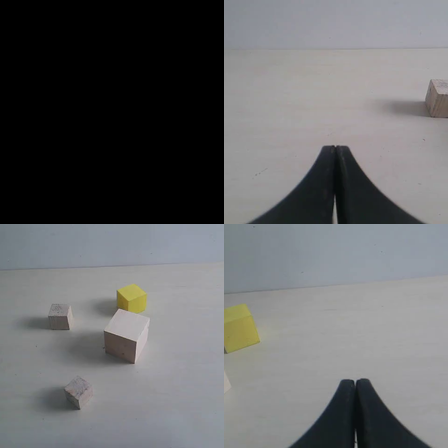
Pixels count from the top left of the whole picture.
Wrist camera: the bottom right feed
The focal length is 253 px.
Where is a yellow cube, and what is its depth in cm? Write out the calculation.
Position in the image: (237, 328)
Endpoints: (229, 307), (243, 347)
Size in the image = √((243 − 229)² + (347 − 307)²) = 42 px
True size ≈ 8.0 cm
Distance = focal length × true size ÷ size in the image = 253 × 8.0 ÷ 42 = 48.2 cm
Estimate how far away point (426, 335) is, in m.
0.468
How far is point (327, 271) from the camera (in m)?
0.673
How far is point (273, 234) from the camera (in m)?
0.618
